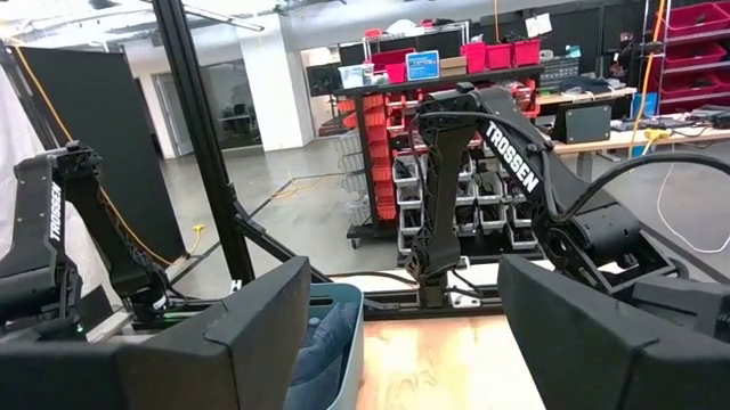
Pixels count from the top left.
Which of pixel (242, 385) or pixel (484, 231) is the shorter distance from the camera?
Pixel (242, 385).
What is the distance between the camera and pixel (587, 52)?
It's 4.54 m away.
How big is the depth gap between pixel (371, 129) and pixel (423, 371)?
Close to 2.18 m.
Looking from the camera, how much further away is pixel (286, 106) than pixel (123, 74)?
by 2.75 m
